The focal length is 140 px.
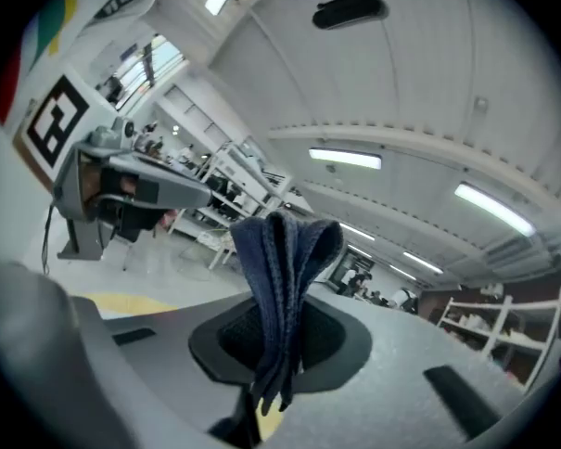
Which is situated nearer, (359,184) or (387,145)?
(387,145)

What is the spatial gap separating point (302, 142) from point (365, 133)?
1.477m

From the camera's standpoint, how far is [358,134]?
1.484 meters

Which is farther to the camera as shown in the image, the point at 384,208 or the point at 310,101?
the point at 384,208

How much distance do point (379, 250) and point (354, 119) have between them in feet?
15.470

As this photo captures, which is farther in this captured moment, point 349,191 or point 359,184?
point 349,191

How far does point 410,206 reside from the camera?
2.133 meters

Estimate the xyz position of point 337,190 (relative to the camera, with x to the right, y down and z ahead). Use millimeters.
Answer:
(1536, -915, 3571)

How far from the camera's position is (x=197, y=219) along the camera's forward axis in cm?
299.3

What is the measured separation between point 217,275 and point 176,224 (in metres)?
1.149

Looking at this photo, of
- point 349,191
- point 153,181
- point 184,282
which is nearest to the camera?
point 153,181

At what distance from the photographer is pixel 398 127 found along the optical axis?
3.774 feet

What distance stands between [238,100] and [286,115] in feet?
4.142

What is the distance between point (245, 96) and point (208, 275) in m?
3.344

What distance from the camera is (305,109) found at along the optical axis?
70.85 inches

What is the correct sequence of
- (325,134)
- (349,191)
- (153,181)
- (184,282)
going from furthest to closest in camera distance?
1. (349,191)
2. (325,134)
3. (184,282)
4. (153,181)

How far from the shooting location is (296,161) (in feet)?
11.627

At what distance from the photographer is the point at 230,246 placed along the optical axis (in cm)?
202.6

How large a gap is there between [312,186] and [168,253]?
385.3 cm

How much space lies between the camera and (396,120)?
3.571 feet

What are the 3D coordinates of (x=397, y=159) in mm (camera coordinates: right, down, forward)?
(1699, -939, 1554)

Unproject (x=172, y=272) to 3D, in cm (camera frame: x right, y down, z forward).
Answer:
(-128.1, 57.3, 137.5)

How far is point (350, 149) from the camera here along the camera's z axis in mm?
2035
